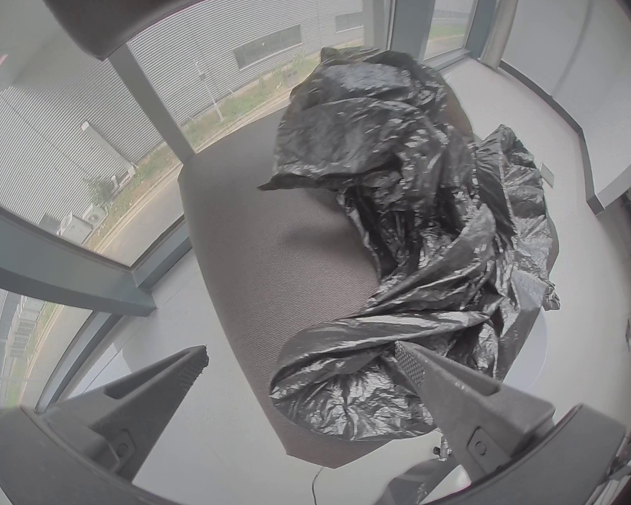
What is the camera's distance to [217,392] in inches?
19.73

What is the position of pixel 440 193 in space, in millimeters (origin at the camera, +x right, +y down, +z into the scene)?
(77, -35, 112)

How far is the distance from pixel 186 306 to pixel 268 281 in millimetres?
598

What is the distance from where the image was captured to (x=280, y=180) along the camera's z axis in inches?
4.71

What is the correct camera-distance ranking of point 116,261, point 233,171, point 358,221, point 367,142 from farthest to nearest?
point 116,261, point 233,171, point 358,221, point 367,142

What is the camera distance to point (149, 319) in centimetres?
56.9

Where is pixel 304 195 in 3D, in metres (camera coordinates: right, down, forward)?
(-0.010, -0.054, 0.188)

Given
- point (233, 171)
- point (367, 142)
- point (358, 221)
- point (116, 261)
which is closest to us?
point (367, 142)

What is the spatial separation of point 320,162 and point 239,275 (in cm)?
11.6

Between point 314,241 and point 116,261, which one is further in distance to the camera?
point 116,261

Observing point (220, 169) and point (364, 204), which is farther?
point (220, 169)

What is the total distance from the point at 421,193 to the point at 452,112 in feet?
0.268

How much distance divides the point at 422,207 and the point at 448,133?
0.168ft

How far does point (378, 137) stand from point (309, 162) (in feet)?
0.129

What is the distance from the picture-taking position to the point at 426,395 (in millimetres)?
69

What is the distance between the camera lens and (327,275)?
16.1 centimetres

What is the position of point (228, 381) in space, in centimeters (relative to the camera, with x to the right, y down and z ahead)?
(-25.1, 38.8, 51.4)

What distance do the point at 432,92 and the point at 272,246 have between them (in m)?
0.172

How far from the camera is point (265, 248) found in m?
0.173

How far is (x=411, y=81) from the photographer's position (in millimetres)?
101

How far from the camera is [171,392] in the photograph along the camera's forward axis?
0.058 meters

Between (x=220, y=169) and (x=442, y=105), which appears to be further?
(x=220, y=169)

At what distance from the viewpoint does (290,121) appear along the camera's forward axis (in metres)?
0.107
